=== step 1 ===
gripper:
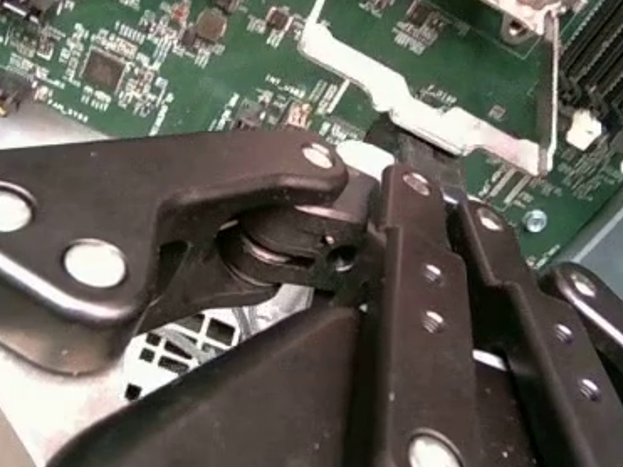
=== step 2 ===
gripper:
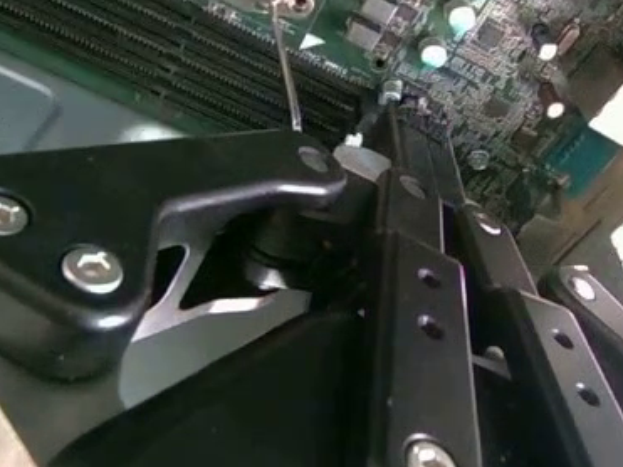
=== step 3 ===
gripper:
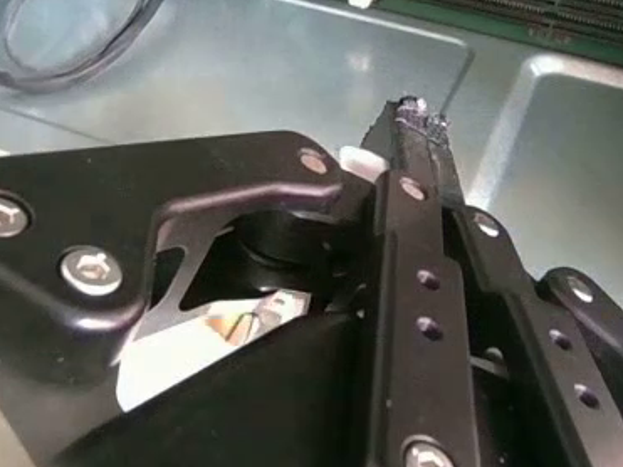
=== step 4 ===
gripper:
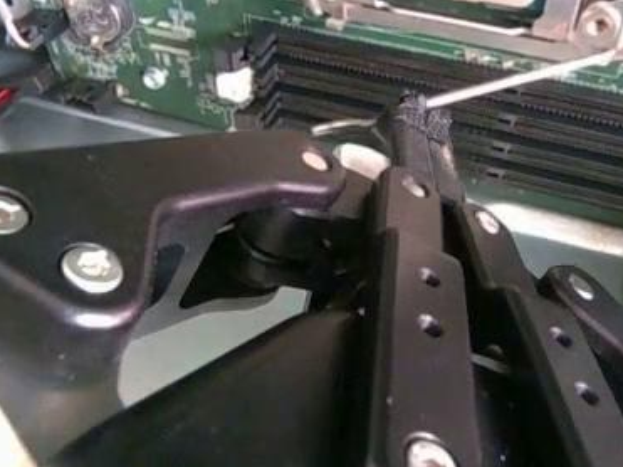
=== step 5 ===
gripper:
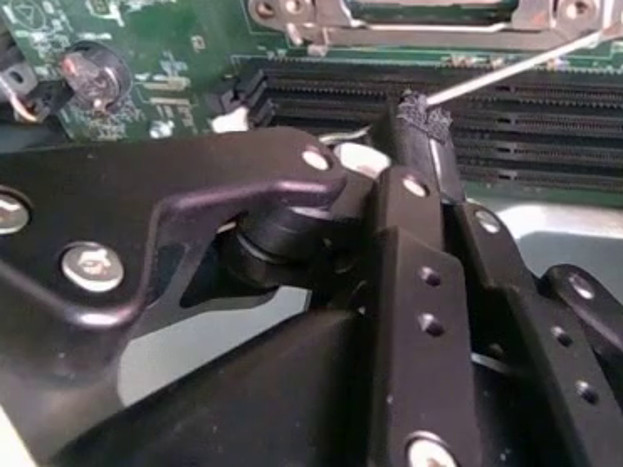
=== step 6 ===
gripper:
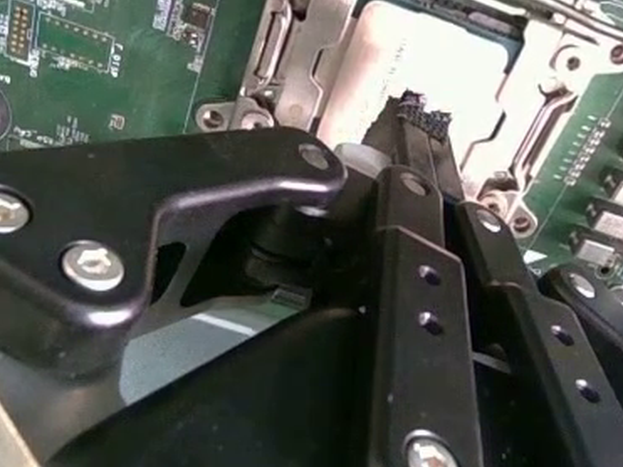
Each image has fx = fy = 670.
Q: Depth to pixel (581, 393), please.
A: approx. 3.4 in
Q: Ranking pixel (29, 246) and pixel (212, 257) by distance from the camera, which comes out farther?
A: pixel (212, 257)
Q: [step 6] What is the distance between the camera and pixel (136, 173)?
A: approx. 3.5 in
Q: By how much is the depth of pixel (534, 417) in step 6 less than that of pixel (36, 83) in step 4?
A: 6.1 in
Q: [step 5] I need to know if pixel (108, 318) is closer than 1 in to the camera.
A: no
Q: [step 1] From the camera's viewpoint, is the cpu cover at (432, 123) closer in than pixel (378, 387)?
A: no
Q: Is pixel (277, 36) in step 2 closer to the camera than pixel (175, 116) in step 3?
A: yes
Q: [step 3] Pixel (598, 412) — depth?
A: approx. 3.2 in
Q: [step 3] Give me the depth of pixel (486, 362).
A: approx. 3.7 in
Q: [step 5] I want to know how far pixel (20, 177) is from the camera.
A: approx. 3.2 in
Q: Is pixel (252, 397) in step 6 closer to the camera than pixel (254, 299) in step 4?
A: yes
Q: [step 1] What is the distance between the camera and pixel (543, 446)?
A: approx. 3.2 in
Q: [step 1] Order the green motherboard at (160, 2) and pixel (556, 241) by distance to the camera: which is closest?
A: the green motherboard at (160, 2)
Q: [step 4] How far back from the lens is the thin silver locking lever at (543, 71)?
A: approx. 6.3 in
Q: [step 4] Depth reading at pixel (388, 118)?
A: approx. 6.0 in
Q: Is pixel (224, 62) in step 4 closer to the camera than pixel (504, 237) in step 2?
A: no
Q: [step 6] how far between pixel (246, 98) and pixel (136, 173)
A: approx. 3.5 in
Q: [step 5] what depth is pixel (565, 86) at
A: approx. 6.4 in
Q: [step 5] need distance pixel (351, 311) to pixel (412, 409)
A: approx. 1.0 in
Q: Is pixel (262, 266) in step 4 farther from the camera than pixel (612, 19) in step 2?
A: no
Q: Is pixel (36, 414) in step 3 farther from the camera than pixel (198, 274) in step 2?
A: no
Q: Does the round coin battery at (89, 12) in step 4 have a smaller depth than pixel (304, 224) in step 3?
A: no
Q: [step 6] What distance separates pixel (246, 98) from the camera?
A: approx. 6.9 in
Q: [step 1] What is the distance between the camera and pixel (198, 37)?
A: approx. 7.7 in
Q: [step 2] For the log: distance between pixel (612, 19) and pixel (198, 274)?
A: approx. 6.3 in
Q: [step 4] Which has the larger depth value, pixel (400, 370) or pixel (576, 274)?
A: pixel (576, 274)
